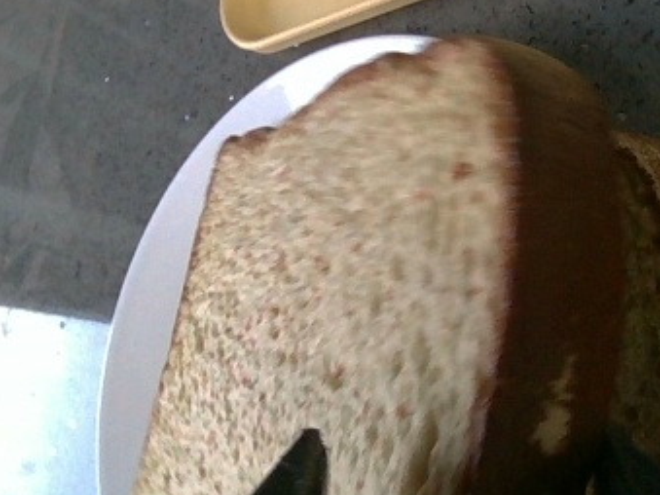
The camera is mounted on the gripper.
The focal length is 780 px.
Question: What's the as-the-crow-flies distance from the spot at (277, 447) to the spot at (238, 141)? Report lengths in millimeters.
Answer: 89 millimeters.

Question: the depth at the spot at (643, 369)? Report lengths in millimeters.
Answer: 113 millimeters.

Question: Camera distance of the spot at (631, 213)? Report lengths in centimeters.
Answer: 12.1 centimeters.

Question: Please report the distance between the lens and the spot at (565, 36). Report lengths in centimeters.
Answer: 21.3 centimeters.

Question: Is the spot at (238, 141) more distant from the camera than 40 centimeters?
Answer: No.

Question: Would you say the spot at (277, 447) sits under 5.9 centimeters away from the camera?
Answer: No.

